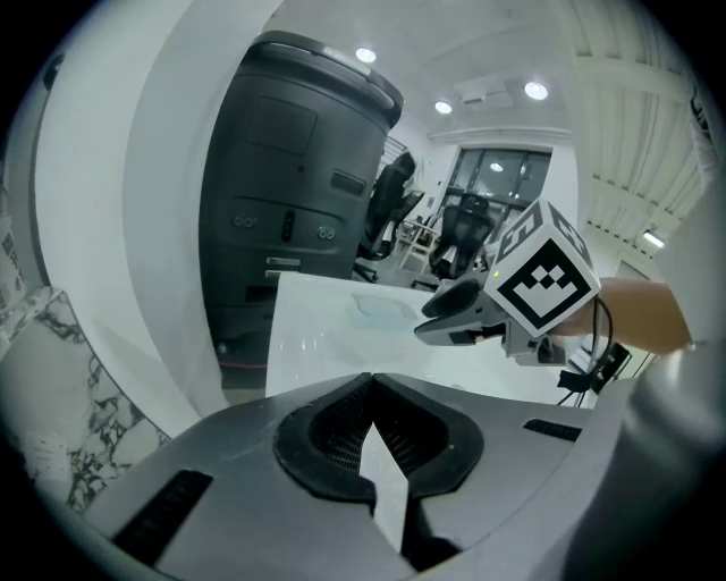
Report the depth difference of the surface at column 319, row 163 with respect to the surface at column 324, row 356.
Answer: The additional distance from the camera to the surface at column 319, row 163, beyond the surface at column 324, row 356, is 0.189 metres.
Need depth of the surface at column 231, row 217 from the camera.
Answer: Seen from the camera, the surface at column 231, row 217 lies at a depth of 0.339 metres.
Can you tell me which is farther away, the soap dish near column 379, row 303 or the surface at column 349, row 394?
Answer: Of the soap dish near column 379, row 303 and the surface at column 349, row 394, the one sitting further away is the soap dish near column 379, row 303.
Depth ordering question: the surface at column 214, row 325 in front of the surface at column 321, row 356 relative to the camera?
Answer: no
please estimate depth for the surface at column 252, row 279
Answer: The surface at column 252, row 279 sits 0.436 metres from the camera.
What is the direct line distance between the soap dish near column 379, row 303 and the surface at column 231, row 217?
Answer: In the real scene, the soap dish near column 379, row 303 and the surface at column 231, row 217 are separated by 0.413 metres, point to point.
